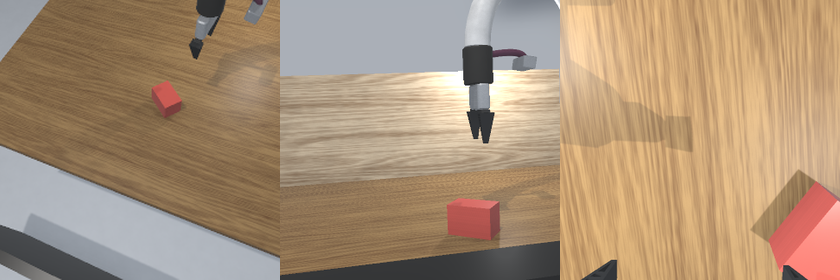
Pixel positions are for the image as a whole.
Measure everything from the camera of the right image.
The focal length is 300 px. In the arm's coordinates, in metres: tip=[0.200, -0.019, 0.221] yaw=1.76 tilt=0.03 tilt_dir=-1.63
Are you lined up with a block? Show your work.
Block: pixel (823, 237)
Spot straight below the gripper: (707, 181)
Offset right in the picture ≈ 0.102 m
Offset up in the picture ≈ -0.029 m
Picture right, in the arm's axes = (cos(yaw), sin(yaw)) = (cos(1.76), sin(1.76)) = (-0.188, 0.982)
Picture up, in the arm's axes = (-sin(yaw), cos(yaw)) = (-0.982, -0.188)
Move = offset right × picture right + offset up × picture up = 0.102 × (-0.188, 0.982) + (-0.029) × (-0.982, -0.188) = (0.009, 0.106) m
Goal = tip + move = (0.200, -0.019) + (0.009, 0.106) = (0.209, 0.087) m
Distance to move = √(0.009² + 0.106²) = 0.106 m
Lined up (within 0.02 m)? 0.106 ≥ 0.02, so no
